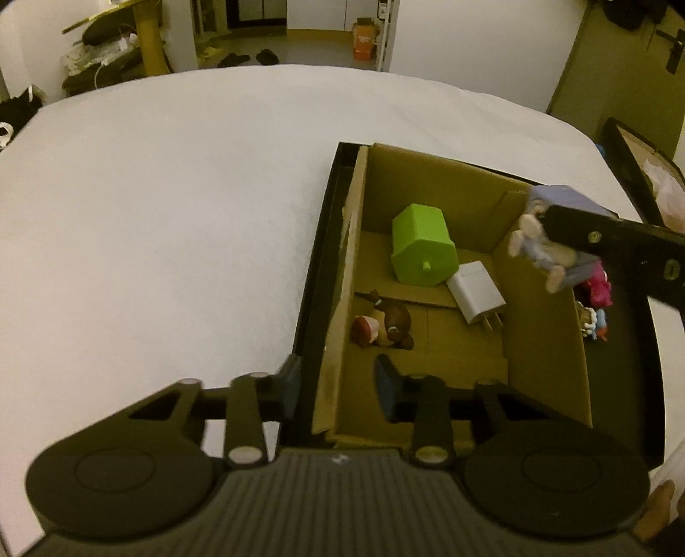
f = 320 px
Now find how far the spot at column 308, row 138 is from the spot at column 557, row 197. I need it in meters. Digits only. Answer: 0.328
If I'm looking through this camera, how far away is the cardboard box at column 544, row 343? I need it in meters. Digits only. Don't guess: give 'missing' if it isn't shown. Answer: 0.180
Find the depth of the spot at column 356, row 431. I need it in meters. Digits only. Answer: 0.187
